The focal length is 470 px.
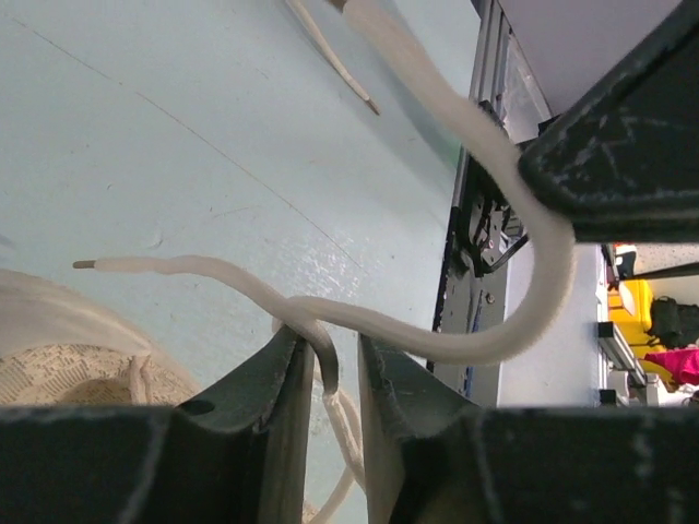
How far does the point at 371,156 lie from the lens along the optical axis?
372mm

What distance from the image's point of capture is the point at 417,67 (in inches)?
3.02

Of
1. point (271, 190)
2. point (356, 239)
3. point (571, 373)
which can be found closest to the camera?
point (271, 190)

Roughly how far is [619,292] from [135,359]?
4110 millimetres

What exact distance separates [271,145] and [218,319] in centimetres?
11.3

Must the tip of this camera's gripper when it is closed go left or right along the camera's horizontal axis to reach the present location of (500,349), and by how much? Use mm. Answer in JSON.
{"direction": "right", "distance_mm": 31}

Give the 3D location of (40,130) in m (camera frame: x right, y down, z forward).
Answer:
(-0.127, -0.054, 0.189)

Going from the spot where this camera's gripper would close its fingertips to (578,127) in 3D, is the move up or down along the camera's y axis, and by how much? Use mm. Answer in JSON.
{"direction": "up", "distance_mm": 37}

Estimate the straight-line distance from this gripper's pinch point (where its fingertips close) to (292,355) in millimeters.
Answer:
47

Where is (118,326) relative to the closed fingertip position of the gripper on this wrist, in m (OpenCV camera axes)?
(-0.074, 0.004, 0.010)

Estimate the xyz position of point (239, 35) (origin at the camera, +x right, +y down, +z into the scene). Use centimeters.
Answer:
(-6.6, -13.7, 28.1)

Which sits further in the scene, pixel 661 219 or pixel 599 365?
pixel 599 365

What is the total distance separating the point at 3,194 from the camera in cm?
17.6

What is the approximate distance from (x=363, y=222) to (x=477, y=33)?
15.18 inches

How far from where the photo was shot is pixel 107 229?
0.204 meters

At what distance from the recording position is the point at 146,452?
3.2 cm

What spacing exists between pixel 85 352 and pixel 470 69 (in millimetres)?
534

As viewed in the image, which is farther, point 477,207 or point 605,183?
point 477,207

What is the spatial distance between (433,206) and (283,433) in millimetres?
388

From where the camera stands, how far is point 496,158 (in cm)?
7.2

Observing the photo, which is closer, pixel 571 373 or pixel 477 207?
pixel 477 207

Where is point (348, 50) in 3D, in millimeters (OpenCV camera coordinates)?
(-1, -166, 367)

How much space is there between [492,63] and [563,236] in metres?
0.614

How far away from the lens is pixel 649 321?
12.680 ft

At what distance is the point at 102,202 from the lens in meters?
0.204

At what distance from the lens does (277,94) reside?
0.300 m

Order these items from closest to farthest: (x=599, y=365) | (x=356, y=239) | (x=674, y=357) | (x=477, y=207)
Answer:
(x=356, y=239)
(x=477, y=207)
(x=599, y=365)
(x=674, y=357)
